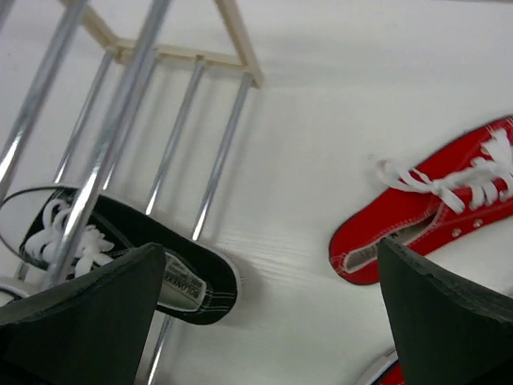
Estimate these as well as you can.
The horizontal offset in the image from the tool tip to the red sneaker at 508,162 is 19.7 centimeters to the right.
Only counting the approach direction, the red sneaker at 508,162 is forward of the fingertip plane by 14.4 centimeters.
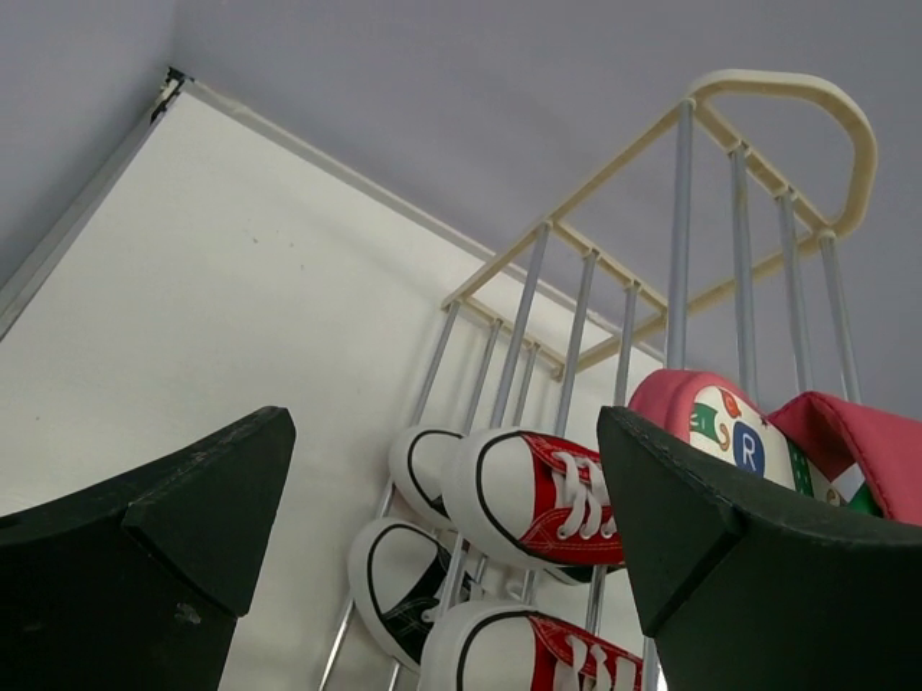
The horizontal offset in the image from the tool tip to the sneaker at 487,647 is 1.7 centimeters to the right.
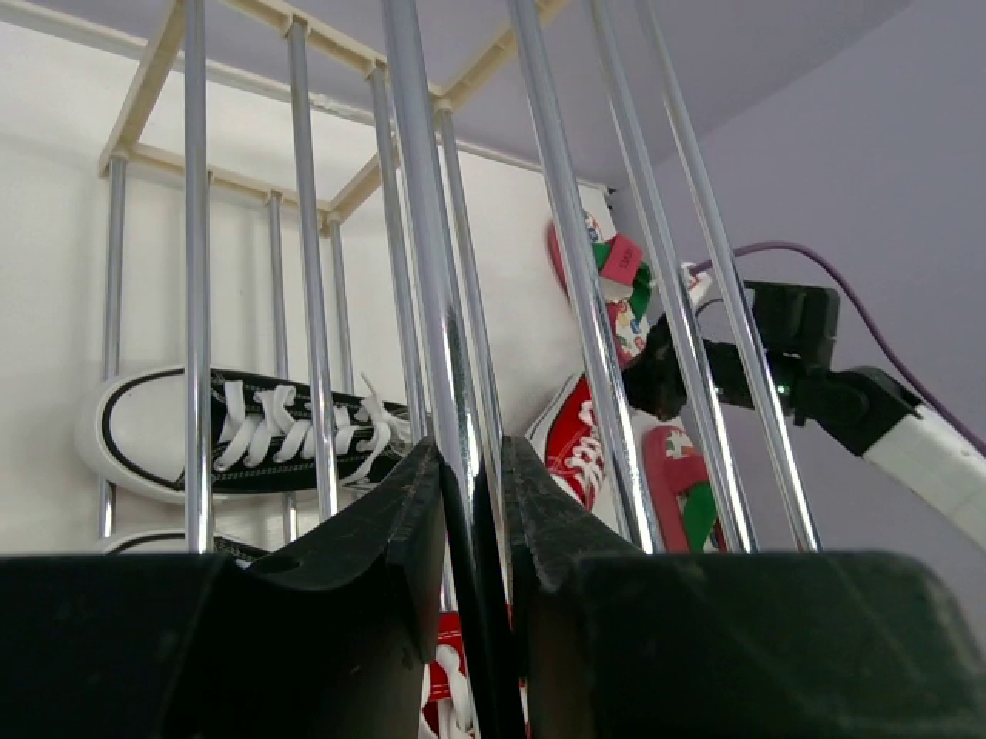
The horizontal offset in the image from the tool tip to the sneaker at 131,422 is 19.9 centimeters to the left.
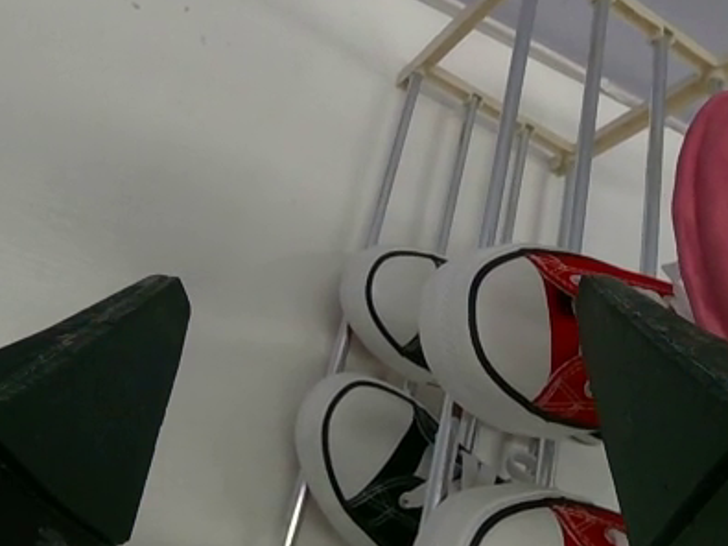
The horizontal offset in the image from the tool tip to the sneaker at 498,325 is 4.5 centimeters to the right.
